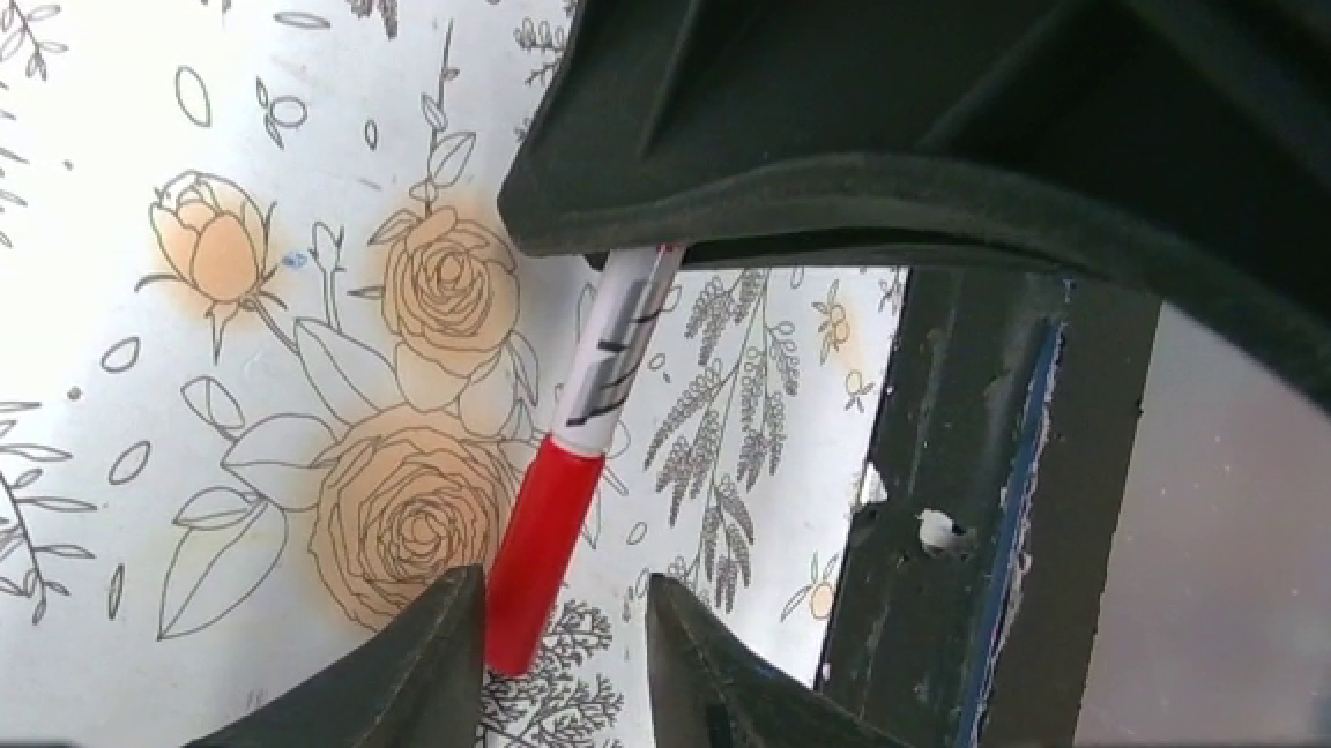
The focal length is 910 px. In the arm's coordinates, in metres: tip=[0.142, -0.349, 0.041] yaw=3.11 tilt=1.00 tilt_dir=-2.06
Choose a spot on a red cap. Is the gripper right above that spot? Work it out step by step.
Red cap: at (558, 488)
Spot straight below the gripper: (553, 591)
Error right in the image ≈ -0.004 m
Error up in the image ≈ 0.017 m
Image right, in the arm's axes = (cos(yaw), sin(yaw)) = (cos(3.11), sin(3.11)) = (-1.000, 0.032)
Image up, in the arm's axes = (-sin(yaw), cos(yaw)) = (-0.032, -1.000)
Move = error right × image right + error up × image up = -0.004 × (-1.000, 0.032) + 0.017 × (-0.032, -1.000) = (0.003, -0.017) m
Target = tip + move = (0.142, -0.349) + (0.003, -0.017) = (0.145, -0.366) m
Distance to move = √(0.003² + (-0.017)²) = 0.017 m
Lined up (within 0.02 m)? 0.017 < 0.02, so yes
